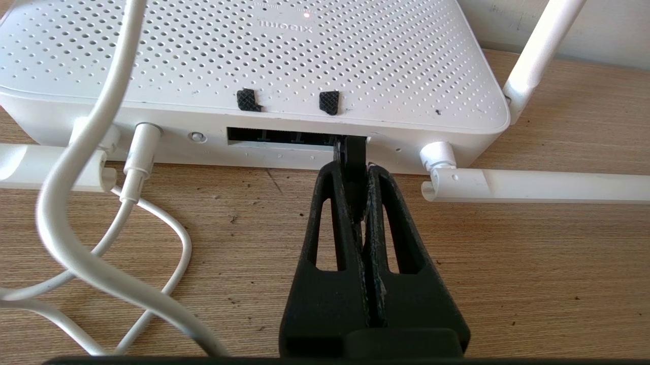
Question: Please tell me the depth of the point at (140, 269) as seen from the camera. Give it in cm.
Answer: about 11.7 cm

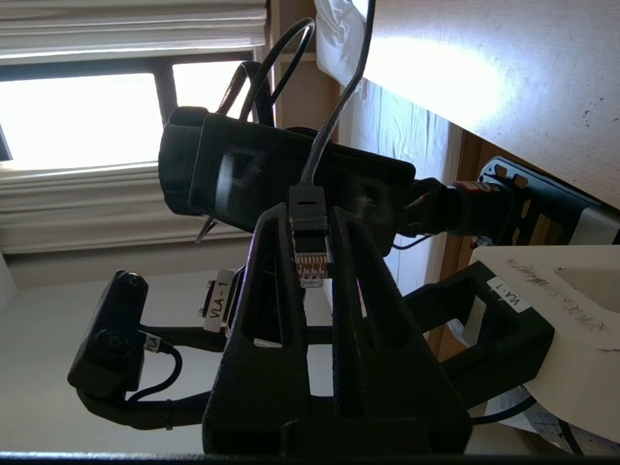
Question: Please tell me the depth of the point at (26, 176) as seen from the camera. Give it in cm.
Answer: about 260.1 cm

